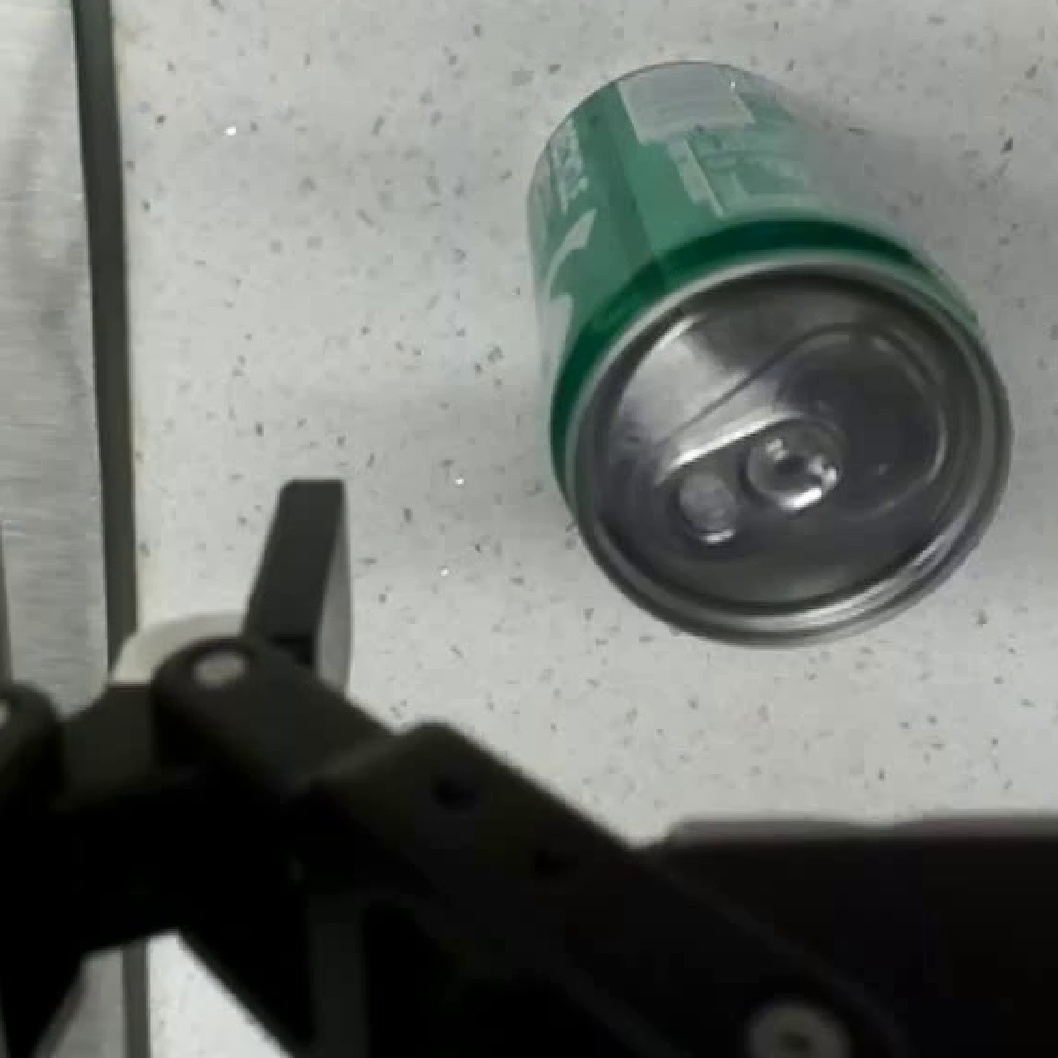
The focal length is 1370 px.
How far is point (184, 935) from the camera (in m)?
0.12
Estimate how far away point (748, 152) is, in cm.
19.8
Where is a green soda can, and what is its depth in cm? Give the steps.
Position in the image: (772, 382)
Edge pixels: (551, 439), (934, 267)
Size in pixels = sqrt((934 - 551)**2 + (439 - 267)**2) = 420 px
Actual size ~ 5.2 cm
Depth = focal length * actual size / size in pixels = 1370 * 5.2 / 420 = 17.0 cm
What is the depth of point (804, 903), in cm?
9.1
